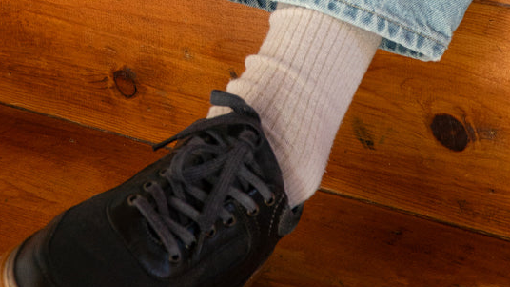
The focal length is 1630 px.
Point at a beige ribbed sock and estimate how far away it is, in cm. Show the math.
Position in the image: (305, 91)
Endpoints: (289, 201), (319, 11)
Apparent size = sqrt((319 - 289)**2 + (201 - 11)**2) = 192 px
True size ~ 13.1 cm
Depth = focal length * true size / apparent size = 1630 * 13.1 / 192 = 111.2 cm
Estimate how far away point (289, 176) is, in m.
1.118
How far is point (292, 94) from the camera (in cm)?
110.9
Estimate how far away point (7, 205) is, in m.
1.278
